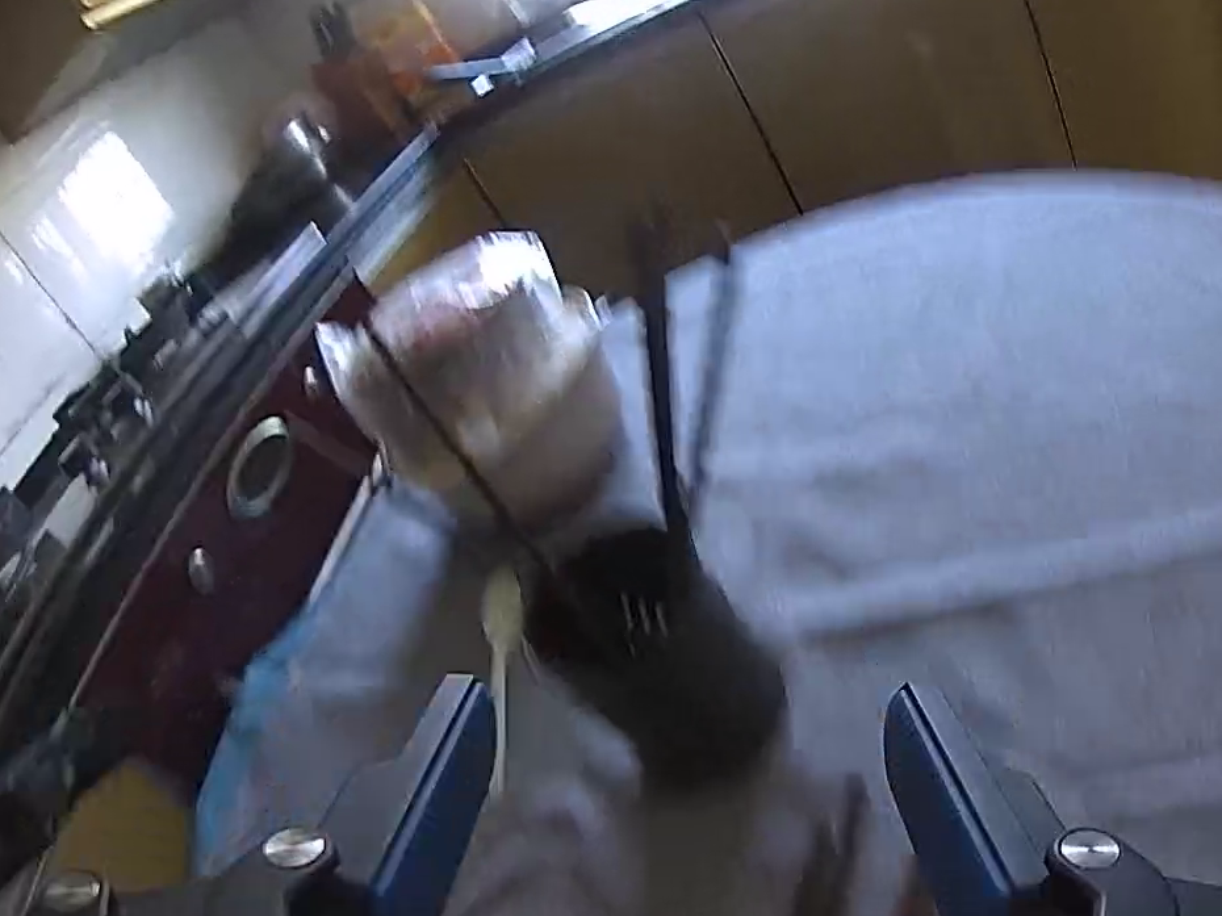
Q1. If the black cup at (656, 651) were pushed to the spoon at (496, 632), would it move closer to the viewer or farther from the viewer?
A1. Farther.

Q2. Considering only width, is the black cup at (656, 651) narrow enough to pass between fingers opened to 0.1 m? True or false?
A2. True.

